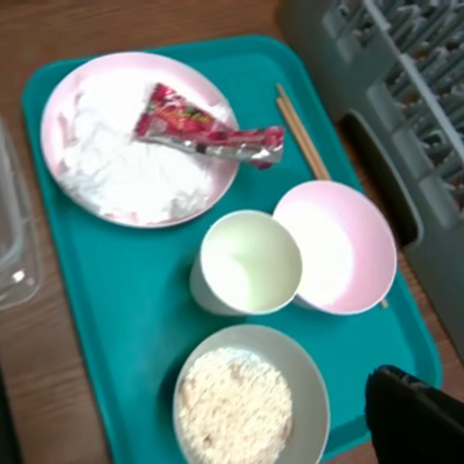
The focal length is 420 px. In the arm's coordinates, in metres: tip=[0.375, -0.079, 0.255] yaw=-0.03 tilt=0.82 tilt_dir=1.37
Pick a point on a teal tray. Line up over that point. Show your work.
Teal tray: at (112, 342)
Going straight down, the gripper lands at: (108, 384)
Offset right in the picture ≈ 0.003 m
Offset up in the picture ≈ 0.033 m
Picture right, in the arm's axes = (cos(yaw), sin(yaw)) = (cos(-0.03), sin(-0.03)) = (1.000, -0.030)
Picture up, in the arm's axes = (-sin(yaw), cos(yaw)) = (0.030, 1.000)
Move = offset right × picture right + offset up × picture up = 0.003 × (1.000, -0.030) + 0.033 × (0.030, 1.000) = (0.004, 0.033) m
New position = tip + move = (0.375, -0.079) + (0.004, 0.033) = (0.379, -0.046) m
Distance to move = √(0.004² + 0.033²) = 0.033 m
Lined up before moving (within 0.02 m)? 0.033 ≥ 0.02, so no
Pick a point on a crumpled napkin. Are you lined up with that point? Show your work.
Crumpled napkin: at (125, 174)
Going straight down, the gripper lands at: (108, 384)
Offset right in the picture ≈ 0.005 m
Offset up in the picture ≈ 0.179 m
Picture right, in the arm's axes = (cos(yaw), sin(yaw)) = (cos(-0.03), sin(-0.03)) = (1.000, -0.030)
Picture up, in the arm's axes = (-sin(yaw), cos(yaw)) = (0.030, 1.000)
Move = offset right × picture right + offset up × picture up = 0.005 × (1.000, -0.030) + 0.179 × (0.030, 1.000) = (0.010, 0.179) m
New position = tip + move = (0.375, -0.079) + (0.010, 0.179) = (0.385, 0.100) m
Distance to move = √(0.010² + 0.179²) = 0.179 m
Lined up (within 0.02 m)? 0.179 ≥ 0.02, so no
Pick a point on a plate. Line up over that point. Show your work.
Plate: at (67, 123)
Going straight down, the gripper lands at: (108, 384)
Offset right in the picture ≈ -0.052 m
Offset up in the picture ≈ 0.229 m
Picture right, in the arm's axes = (cos(yaw), sin(yaw)) = (cos(-0.03), sin(-0.03)) = (1.000, -0.030)
Picture up, in the arm's axes = (-sin(yaw), cos(yaw)) = (0.030, 1.000)
Move = offset right × picture right + offset up × picture up = -0.052 × (1.000, -0.030) + 0.229 × (0.030, 1.000) = (-0.045, 0.231) m
New position = tip + move = (0.375, -0.079) + (-0.045, 0.231) = (0.330, 0.152) m
Distance to move = √((-0.045)² + 0.231²) = 0.235 m
Lined up before moving (within 0.02 m)? 0.235 ≥ 0.02, so no
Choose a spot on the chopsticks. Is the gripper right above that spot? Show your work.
Chopsticks: at (299, 129)
Going straight down, the gripper lands at: (108, 384)
Offset right in the picture ≈ 0.184 m
Offset up in the picture ≈ 0.257 m
Picture right, in the arm's axes = (cos(yaw), sin(yaw)) = (cos(-0.03), sin(-0.03)) = (1.000, -0.030)
Picture up, in the arm's axes = (-sin(yaw), cos(yaw)) = (0.030, 1.000)
Move = offset right × picture right + offset up × picture up = 0.184 × (1.000, -0.030) + 0.257 × (0.030, 1.000) = (0.192, 0.251) m
New position = tip + move = (0.375, -0.079) + (0.192, 0.251) = (0.567, 0.172) m
Distance to move = √(0.192² + 0.251²) = 0.316 m
Lined up (within 0.02 m)? 0.316 ≥ 0.02, so no
